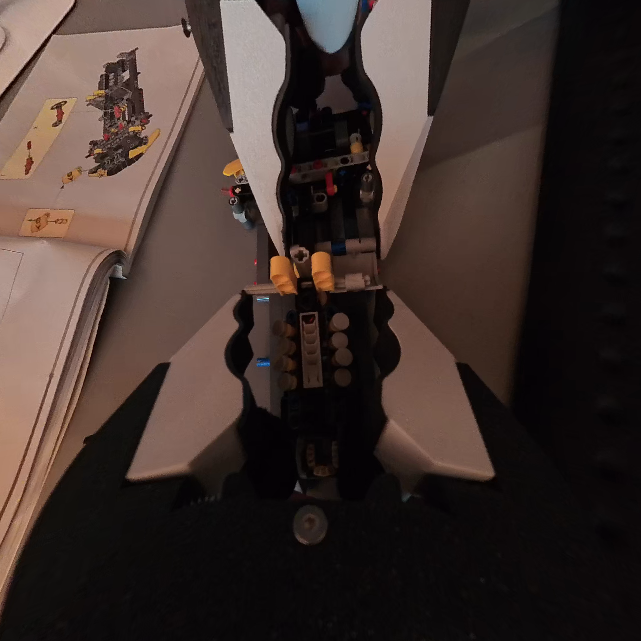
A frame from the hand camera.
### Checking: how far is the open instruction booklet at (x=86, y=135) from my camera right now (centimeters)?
24.6

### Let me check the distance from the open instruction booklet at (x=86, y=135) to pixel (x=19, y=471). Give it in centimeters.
26.4

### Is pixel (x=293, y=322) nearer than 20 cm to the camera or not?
Yep

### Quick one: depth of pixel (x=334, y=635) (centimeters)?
3.7

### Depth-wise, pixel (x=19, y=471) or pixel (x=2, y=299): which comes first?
pixel (x=19, y=471)

